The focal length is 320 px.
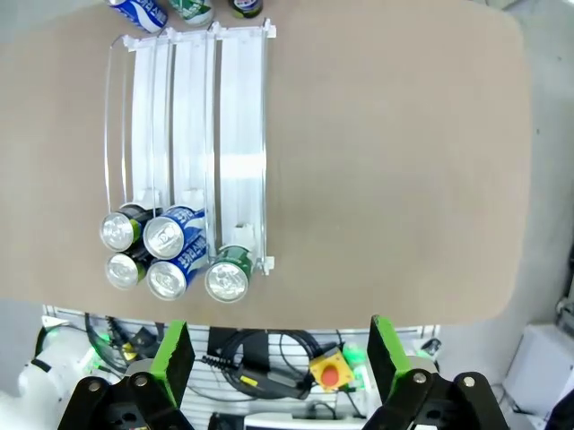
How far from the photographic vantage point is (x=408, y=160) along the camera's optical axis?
1.576 feet

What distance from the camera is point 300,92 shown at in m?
0.461

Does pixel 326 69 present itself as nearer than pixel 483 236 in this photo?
Yes

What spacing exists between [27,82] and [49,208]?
0.266 meters

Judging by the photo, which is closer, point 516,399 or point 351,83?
point 351,83

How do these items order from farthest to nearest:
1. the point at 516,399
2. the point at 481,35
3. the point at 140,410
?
1. the point at 516,399
2. the point at 481,35
3. the point at 140,410

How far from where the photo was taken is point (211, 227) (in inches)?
19.48

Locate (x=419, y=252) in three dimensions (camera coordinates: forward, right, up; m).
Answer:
(0.513, 0.216, -0.045)

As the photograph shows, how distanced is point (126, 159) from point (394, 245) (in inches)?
18.11

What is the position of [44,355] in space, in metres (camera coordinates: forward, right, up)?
(0.578, -0.587, -0.312)

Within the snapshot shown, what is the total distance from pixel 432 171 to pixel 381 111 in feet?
0.413

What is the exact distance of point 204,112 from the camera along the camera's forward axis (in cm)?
46.3

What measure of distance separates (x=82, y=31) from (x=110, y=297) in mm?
504

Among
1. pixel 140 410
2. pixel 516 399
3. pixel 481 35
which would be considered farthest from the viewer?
pixel 516 399

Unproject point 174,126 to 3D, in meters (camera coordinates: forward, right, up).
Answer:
(0.468, -0.177, 0.152)

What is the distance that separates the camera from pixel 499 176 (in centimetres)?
48.3

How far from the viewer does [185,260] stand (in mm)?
397

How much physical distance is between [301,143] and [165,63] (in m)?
0.254

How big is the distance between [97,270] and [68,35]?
455 millimetres

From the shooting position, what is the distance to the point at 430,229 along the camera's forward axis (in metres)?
0.504

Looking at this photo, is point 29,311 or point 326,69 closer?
point 326,69

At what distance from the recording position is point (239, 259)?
0.397 meters

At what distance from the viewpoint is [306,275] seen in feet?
1.717
